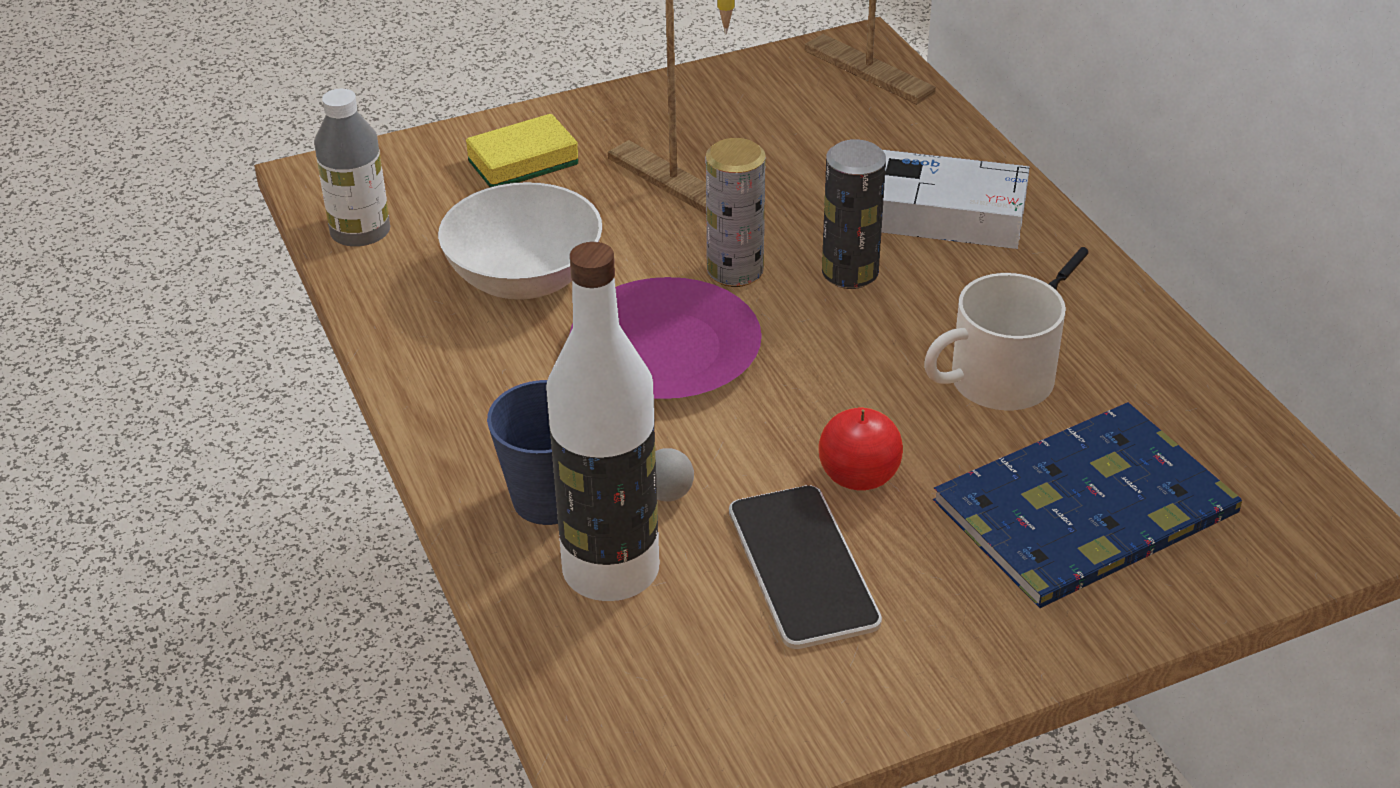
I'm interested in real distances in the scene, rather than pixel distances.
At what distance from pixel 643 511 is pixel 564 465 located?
0.244 feet

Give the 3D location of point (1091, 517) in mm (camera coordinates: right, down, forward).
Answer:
(309, 97, 1452)

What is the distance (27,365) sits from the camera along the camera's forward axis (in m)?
2.63

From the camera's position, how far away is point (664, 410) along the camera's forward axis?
1.57 m

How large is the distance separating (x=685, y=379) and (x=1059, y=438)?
0.32m

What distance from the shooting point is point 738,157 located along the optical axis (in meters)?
1.63

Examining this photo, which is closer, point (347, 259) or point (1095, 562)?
point (1095, 562)

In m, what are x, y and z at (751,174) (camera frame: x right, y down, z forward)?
(0.045, -0.193, 1.623)

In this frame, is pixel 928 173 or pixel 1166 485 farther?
pixel 928 173

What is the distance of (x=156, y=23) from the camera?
3.37 m

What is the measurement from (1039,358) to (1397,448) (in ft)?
1.04

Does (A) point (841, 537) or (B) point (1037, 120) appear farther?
(B) point (1037, 120)

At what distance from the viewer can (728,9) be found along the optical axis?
1.76 metres

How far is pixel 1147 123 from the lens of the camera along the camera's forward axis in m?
1.78

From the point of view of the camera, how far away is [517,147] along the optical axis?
1.84 metres

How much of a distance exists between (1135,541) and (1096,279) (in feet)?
1.16

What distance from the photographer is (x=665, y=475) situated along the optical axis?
1.46 meters
